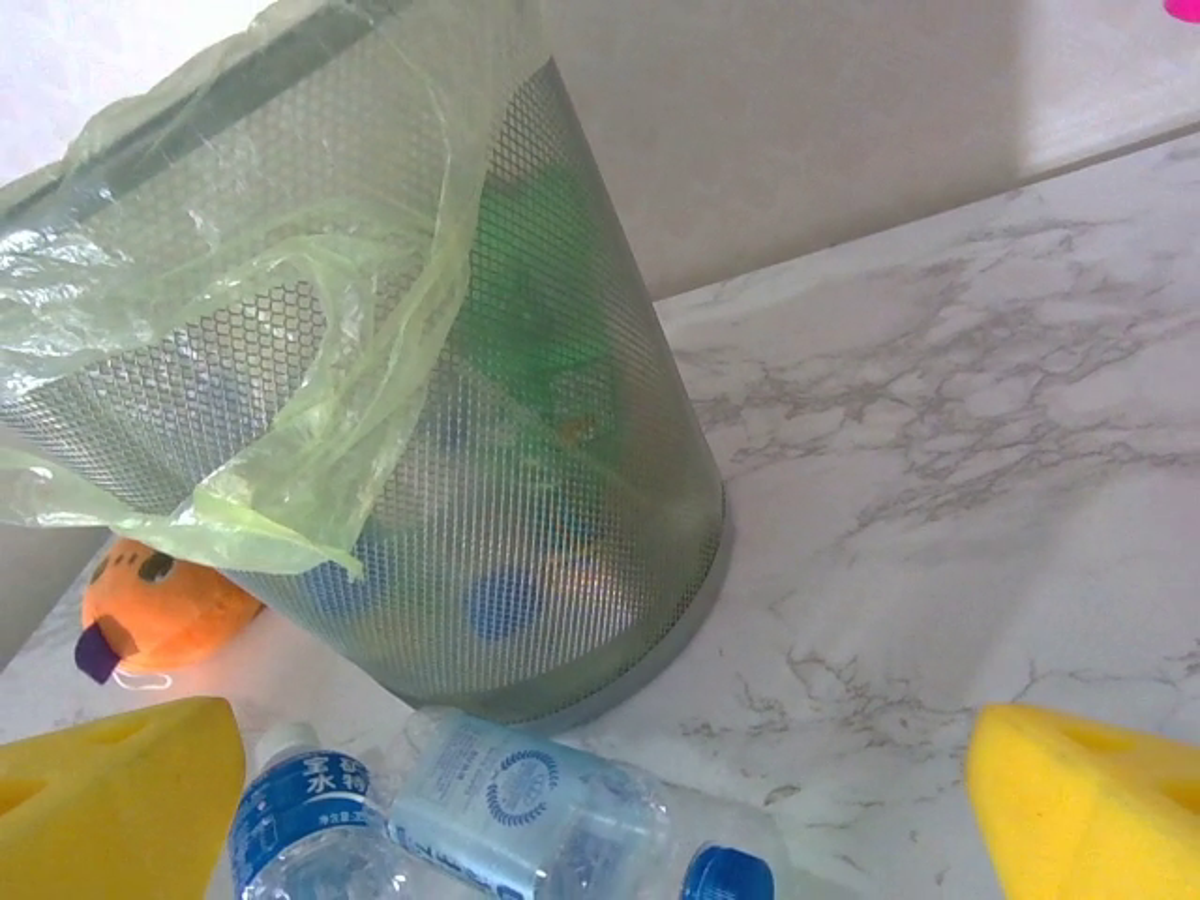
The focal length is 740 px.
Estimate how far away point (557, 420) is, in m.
0.266
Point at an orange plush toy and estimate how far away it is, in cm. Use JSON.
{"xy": [160, 614], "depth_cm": 45.5}
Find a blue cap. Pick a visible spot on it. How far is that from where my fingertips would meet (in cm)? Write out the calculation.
Where the fingertips would meet: pixel (604, 740), depth ≈ 9.3 cm
Blue cap: pixel (722, 872), depth ≈ 23.2 cm
Ahead = object depth - fingertip depth = 23.2 - 9.3 = 13.9 cm
Right of the fingertips ≈ 3.8 cm
Down from the fingertips ≈ 9.6 cm
Straight-line distance = sqrt(ahead^2 + right^2 + down^2) = sqrt(13.9^2 + 3.8^2 + 9.6^2) = 17.3 cm
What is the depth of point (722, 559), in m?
0.377
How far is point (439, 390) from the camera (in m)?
0.230
